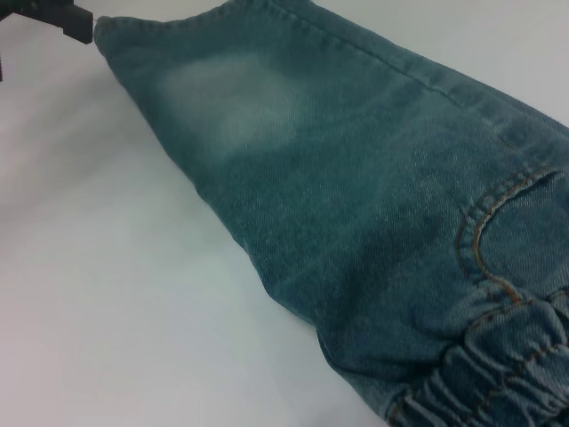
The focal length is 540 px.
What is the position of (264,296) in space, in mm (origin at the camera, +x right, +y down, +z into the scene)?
(-13, 42, 278)

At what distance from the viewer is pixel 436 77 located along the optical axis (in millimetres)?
340

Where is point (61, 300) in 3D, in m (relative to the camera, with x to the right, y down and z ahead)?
(-0.132, 0.049, 0.315)

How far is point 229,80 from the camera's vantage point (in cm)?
41.1

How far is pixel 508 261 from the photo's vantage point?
22.9cm

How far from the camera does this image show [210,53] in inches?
17.97

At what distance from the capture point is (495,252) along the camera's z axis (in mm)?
234

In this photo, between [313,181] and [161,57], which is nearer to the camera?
[313,181]

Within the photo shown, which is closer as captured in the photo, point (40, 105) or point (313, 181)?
point (313, 181)

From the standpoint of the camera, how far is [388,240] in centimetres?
25.0

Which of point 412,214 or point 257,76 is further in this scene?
point 257,76

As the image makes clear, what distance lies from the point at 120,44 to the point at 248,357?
13.41 inches

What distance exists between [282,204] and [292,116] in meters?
0.083

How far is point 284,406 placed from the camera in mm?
234

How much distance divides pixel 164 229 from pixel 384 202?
14.3cm

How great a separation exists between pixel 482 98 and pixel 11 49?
1.790ft

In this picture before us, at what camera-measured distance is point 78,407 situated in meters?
0.261

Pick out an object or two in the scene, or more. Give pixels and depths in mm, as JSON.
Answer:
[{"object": "shorts", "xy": [356, 178], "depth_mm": 292}]
